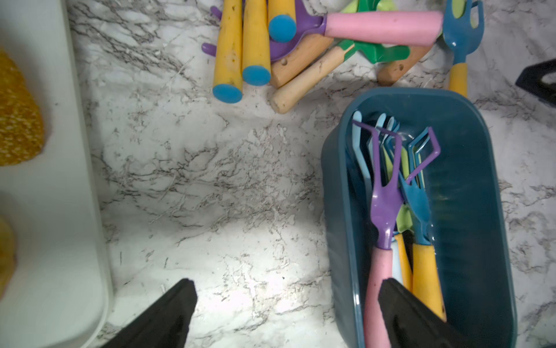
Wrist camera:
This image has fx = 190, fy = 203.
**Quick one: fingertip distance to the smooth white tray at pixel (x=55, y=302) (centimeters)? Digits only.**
18.7

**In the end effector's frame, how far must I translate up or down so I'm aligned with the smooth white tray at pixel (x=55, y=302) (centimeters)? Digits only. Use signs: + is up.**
-5.9

